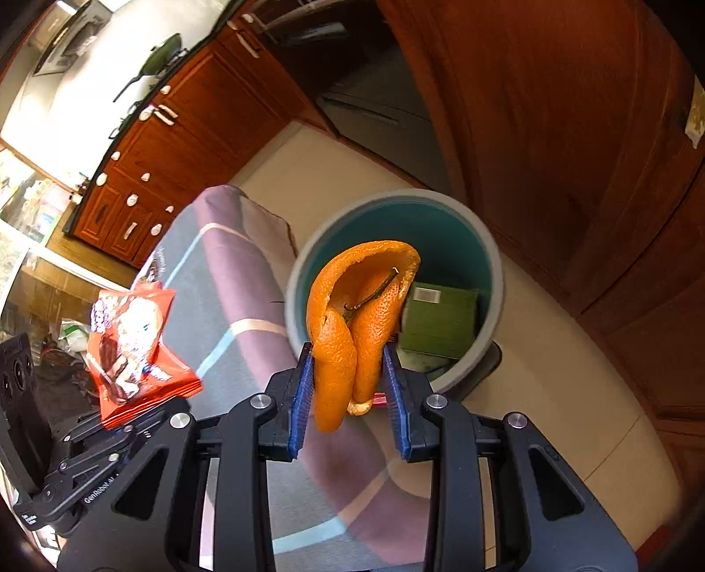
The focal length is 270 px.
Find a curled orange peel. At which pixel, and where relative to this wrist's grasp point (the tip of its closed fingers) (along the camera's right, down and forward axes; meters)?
[352, 317], offset (0.000, -0.022, -0.009)

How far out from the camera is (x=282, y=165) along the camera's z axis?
120.7 centimetres

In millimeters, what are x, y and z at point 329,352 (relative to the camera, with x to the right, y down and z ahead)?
(-8, 27, 106)

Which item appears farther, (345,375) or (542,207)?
(542,207)

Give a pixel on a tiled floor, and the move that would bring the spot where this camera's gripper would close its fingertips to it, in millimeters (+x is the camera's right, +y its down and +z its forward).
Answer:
(550, 417), offset (442, 258, 290)

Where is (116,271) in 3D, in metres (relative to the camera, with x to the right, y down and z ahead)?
(-1.323, -0.072, 1.117)

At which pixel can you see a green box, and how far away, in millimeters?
(438,320), 348 millimeters

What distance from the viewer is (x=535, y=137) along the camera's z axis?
219 millimetres

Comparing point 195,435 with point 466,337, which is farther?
point 466,337

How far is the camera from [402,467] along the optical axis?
284 mm

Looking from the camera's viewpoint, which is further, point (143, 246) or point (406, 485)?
point (143, 246)

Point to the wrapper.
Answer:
(131, 352)

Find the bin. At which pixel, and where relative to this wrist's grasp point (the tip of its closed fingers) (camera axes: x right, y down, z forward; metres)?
(493, 263), offset (0.127, -0.055, 0.088)

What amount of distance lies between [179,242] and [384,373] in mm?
464

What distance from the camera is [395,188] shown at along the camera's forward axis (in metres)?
0.831

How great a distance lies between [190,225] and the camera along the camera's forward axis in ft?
1.364

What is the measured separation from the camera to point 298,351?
0.910ft

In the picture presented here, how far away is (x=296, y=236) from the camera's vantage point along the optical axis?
98.0cm

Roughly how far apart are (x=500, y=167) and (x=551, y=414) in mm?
519

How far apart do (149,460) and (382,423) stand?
0.321 metres

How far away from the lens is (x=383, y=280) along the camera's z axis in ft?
0.397

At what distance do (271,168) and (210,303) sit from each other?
1147 mm
